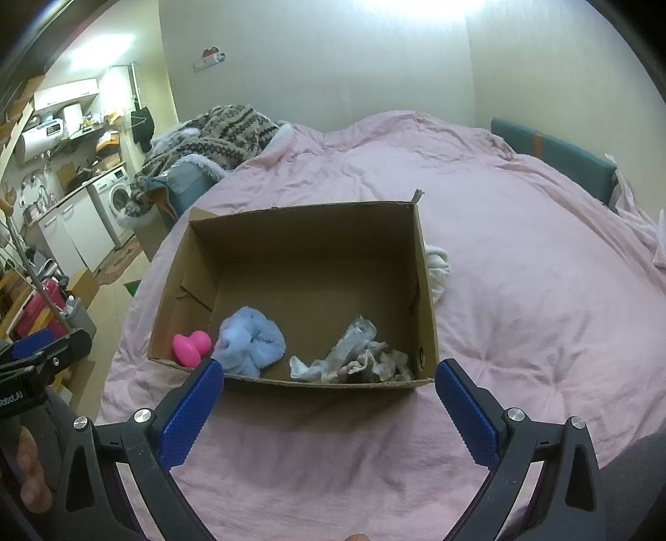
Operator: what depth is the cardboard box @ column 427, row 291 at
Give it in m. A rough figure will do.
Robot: Estimated at 0.21 m.
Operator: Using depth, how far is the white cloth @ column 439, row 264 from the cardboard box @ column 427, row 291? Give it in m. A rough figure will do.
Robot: Around 0.15 m, point to point.
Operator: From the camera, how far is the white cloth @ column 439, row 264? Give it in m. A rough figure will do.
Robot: It's roughly 0.34 m from the lens.
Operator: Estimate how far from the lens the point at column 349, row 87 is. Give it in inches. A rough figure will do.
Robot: 50 in or so.
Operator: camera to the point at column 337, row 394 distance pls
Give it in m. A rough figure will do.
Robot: 0.26 m.
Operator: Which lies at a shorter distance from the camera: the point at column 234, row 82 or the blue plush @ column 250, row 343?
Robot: That's the blue plush @ column 250, row 343.
